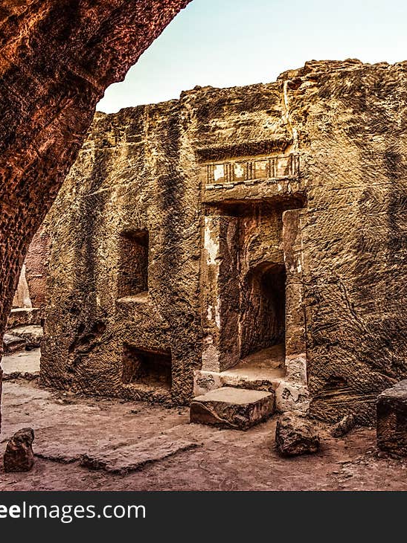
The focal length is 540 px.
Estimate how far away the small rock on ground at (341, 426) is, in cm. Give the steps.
Edge pixels: (331, 436), (354, 417)
Actual size: about 26.2 cm
Apparent size = sqrt((354 - 331)^2 + (436 - 417)^2) = 30 px
Distance from the camera = focal length * actual size / apparent size = 540 * 26.2 / 30 = 471.6 cm
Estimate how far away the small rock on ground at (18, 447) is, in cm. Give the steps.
Edge pixels: (20, 429), (19, 472)
Actual size: about 32.5 cm
Apparent size = sqrt((20 - 19)^2 + (472 - 429)^2) = 43 px
Distance from the camera = focal length * actual size / apparent size = 540 * 32.5 / 43 = 408.1 cm
